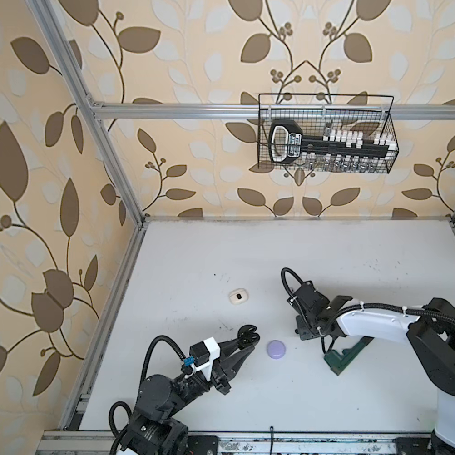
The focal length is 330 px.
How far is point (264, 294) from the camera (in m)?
1.03
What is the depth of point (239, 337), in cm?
68.5
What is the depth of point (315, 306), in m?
0.75
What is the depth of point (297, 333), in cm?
85.3
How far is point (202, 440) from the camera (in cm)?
76.5
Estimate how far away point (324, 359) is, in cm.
88.4
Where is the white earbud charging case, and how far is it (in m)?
(236, 297), 0.991 m
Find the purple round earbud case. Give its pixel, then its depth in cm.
(276, 349), 90.1 cm
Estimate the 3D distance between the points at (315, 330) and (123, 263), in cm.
78.2
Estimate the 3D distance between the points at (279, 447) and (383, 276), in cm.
58.0
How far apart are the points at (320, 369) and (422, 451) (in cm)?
28.5
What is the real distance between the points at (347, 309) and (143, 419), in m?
0.41
